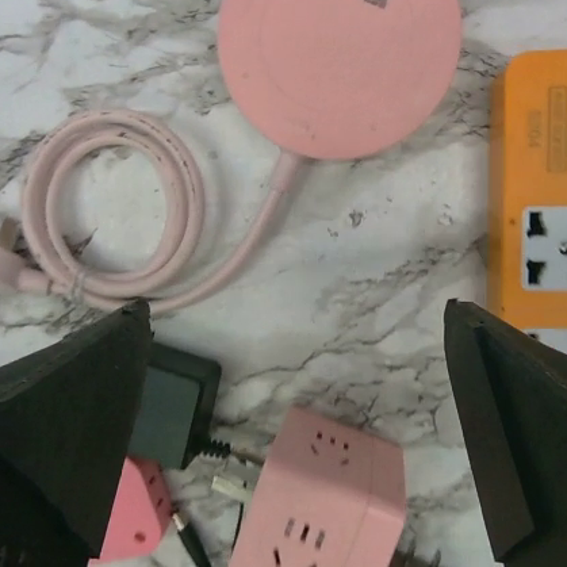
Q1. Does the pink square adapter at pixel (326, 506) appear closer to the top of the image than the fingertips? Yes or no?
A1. no

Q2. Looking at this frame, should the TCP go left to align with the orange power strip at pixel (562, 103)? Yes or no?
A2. no

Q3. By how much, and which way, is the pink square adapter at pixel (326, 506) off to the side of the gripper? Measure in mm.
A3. 8 millimetres to the right

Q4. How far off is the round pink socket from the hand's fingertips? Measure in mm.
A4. 129 millimetres

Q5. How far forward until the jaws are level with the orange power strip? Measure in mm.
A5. 95 millimetres

